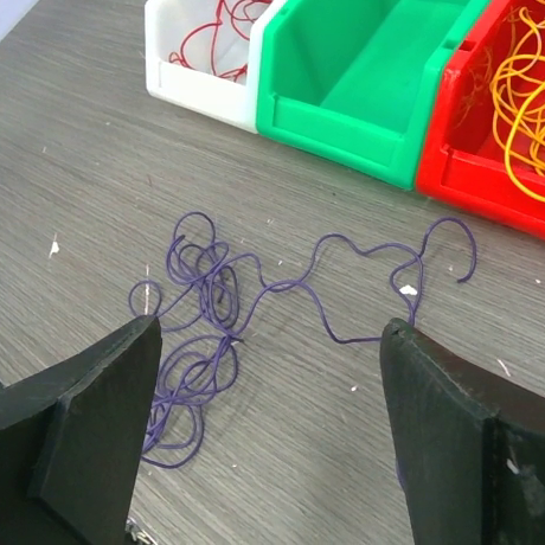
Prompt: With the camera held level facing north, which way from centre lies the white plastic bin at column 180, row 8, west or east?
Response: west

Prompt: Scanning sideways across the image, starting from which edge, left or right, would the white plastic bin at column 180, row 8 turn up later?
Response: right

